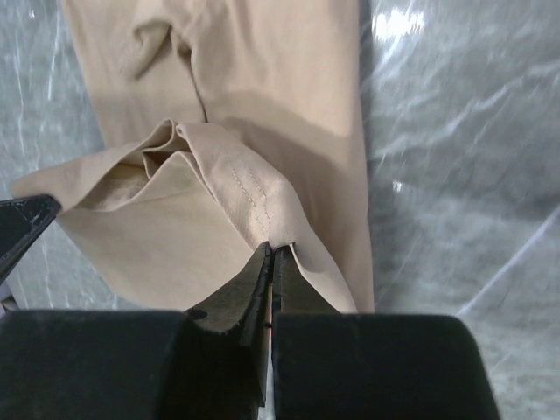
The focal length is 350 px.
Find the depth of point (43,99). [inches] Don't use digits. twelve inches
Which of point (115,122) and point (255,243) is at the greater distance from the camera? point (115,122)
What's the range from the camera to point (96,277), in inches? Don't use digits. sixteen inches
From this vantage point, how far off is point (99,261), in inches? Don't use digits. ten inches
